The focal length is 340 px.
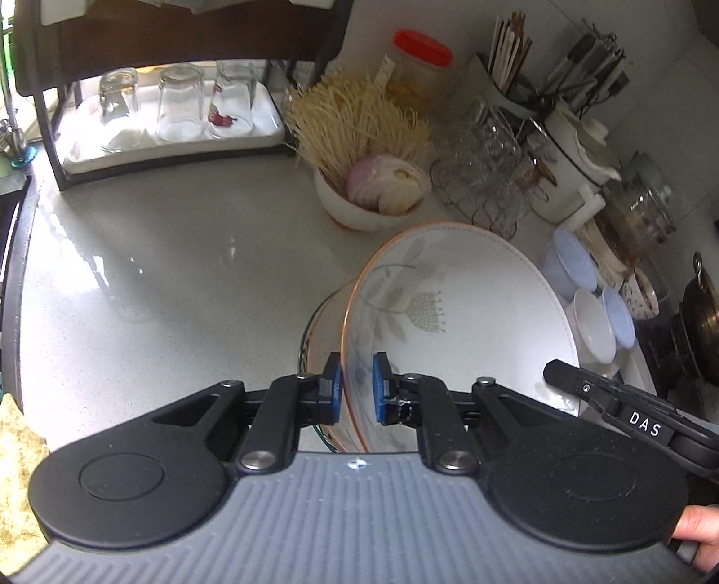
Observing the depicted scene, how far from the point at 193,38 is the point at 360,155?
222 millimetres

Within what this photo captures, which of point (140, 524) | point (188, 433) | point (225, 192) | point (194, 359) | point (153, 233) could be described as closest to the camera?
point (140, 524)

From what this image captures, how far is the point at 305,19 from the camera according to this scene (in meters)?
0.282

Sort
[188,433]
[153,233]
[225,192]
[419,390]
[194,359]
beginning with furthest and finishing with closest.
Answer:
[225,192] > [153,233] > [194,359] > [419,390] > [188,433]

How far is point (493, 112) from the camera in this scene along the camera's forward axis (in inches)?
16.65

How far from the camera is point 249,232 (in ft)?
1.032

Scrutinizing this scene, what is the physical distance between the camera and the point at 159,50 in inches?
9.47

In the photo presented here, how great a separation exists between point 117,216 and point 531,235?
59.7 cm

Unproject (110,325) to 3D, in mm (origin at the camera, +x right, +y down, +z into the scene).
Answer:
(-204, 36, 219)

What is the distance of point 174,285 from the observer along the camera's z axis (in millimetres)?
258

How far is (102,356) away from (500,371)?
29.8cm

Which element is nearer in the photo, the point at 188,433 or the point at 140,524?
the point at 140,524

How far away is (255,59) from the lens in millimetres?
313

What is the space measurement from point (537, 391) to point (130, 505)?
233mm

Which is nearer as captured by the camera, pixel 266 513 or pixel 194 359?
pixel 266 513

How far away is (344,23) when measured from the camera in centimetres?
25.3

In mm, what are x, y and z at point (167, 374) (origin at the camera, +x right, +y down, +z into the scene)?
(-148, 71, 223)

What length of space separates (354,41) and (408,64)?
9.0 centimetres

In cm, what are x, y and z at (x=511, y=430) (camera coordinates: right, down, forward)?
(3.5, 3.4, 6.7)

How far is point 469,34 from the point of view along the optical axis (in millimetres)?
436

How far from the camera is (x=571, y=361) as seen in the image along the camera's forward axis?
20.0 centimetres

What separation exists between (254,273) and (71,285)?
178 mm

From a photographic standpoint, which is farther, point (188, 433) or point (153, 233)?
point (153, 233)
